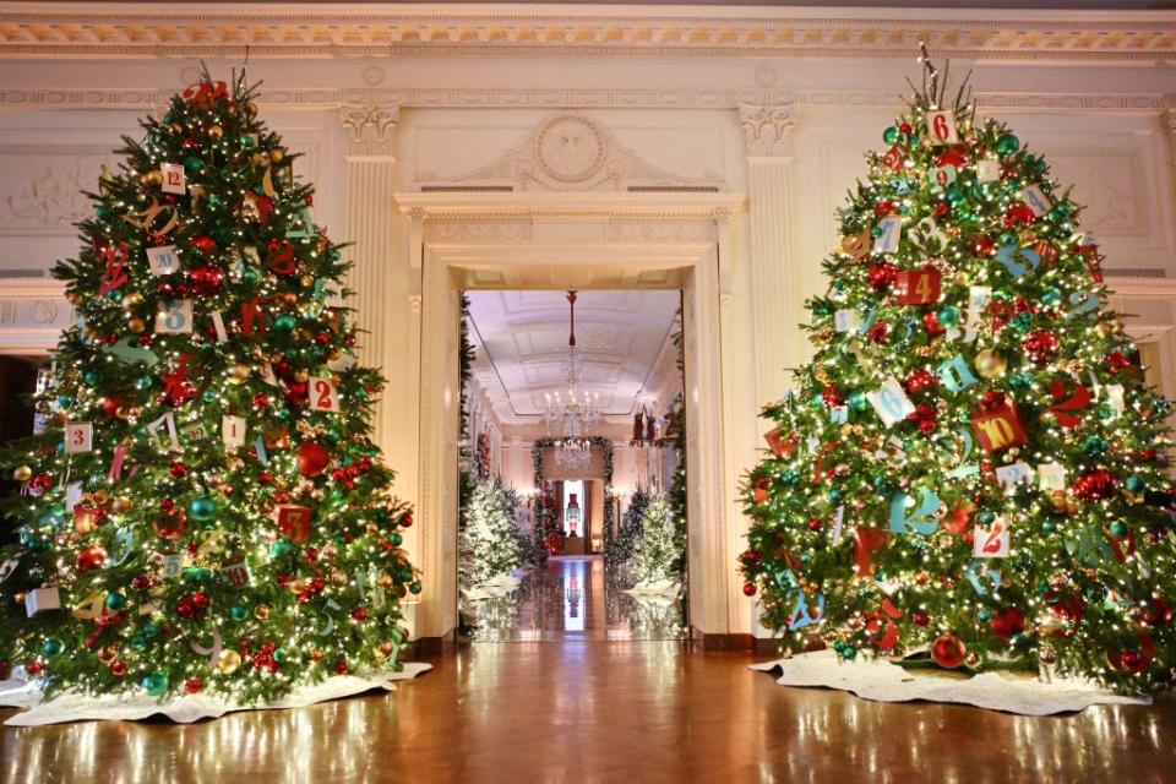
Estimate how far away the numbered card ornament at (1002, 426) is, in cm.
417.6
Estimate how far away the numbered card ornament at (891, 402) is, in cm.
444.9
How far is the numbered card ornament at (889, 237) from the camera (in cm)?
473.0
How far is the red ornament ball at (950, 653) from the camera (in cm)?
425.8
